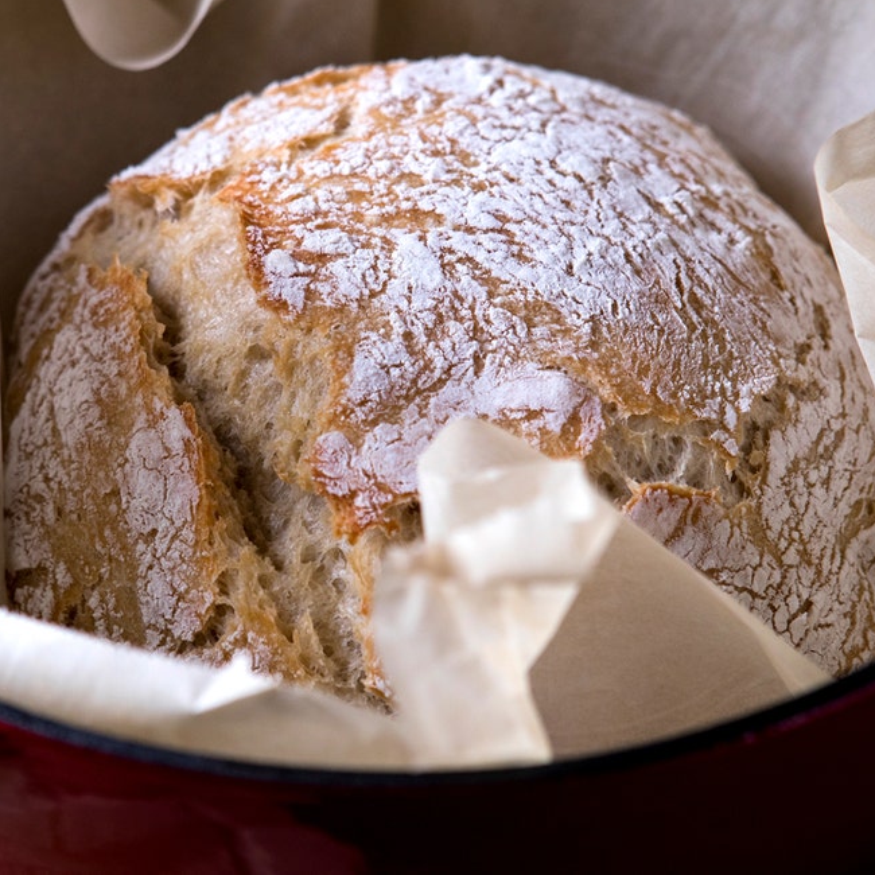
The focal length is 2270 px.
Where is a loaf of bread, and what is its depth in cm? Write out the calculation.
Location: (412, 322)
Opposite edges: (11, 381), (858, 354)
Span in the image = √((858 - 11)² + (381 - 354)²) = 847 px
Actual span ≈ 19.0 cm
Distance from the camera = focal length · actual span / span in the image = 2270 · 19.0 / 847 = 50.9 cm
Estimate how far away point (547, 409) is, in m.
0.49
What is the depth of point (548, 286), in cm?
50.3
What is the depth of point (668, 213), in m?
0.53
